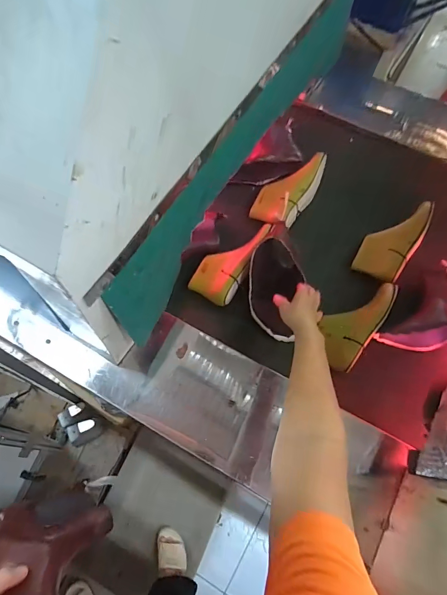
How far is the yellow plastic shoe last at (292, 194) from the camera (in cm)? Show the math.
Endpoints: (322, 152), (263, 222)
Actual size: about 22.8 cm
Size in pixels = sqrt((322 - 263)^2 + (222 - 152)^2) = 92 px
Focal length: about 340 px
Distance = focal length * actual size / size in pixels = 340 * 22.8 / 92 = 84.3 cm
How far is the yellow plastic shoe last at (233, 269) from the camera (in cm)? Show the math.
Endpoints: (266, 224), (217, 305)
Actual size: about 22.0 cm
Size in pixels = sqrt((266 - 217)^2 + (305 - 224)^2) = 95 px
Distance = focal length * actual size / size in pixels = 340 * 22.0 / 95 = 78.7 cm
